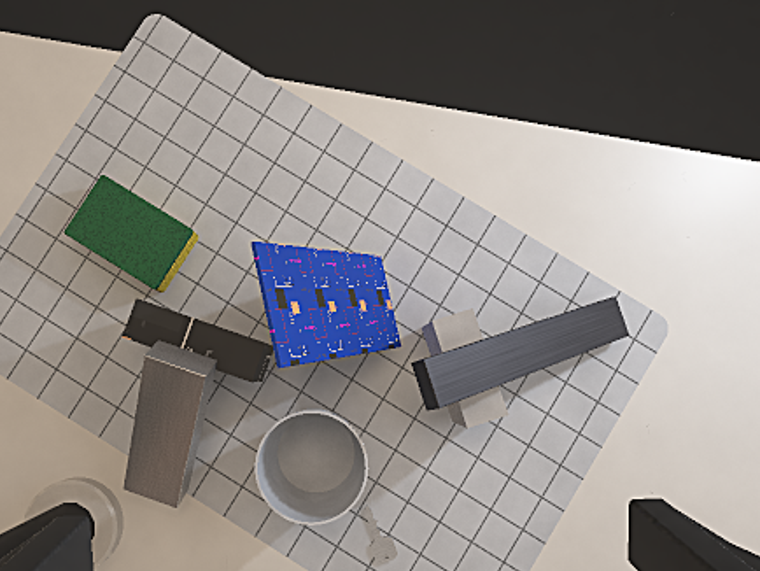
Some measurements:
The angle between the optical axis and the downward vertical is 9°.
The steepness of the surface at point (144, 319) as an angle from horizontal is 0°.
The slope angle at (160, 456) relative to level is 32°.
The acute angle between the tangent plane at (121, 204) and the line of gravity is 90°.
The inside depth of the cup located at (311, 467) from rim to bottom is 9.3 centimetres.
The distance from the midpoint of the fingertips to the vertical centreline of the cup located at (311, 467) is 5.4 centimetres.
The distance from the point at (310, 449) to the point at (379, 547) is 11.5 centimetres.
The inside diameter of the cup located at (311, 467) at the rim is 8.9 centimetres.
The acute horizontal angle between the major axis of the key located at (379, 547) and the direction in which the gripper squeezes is 70°.
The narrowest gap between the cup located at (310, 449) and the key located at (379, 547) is 3.1 centimetres.
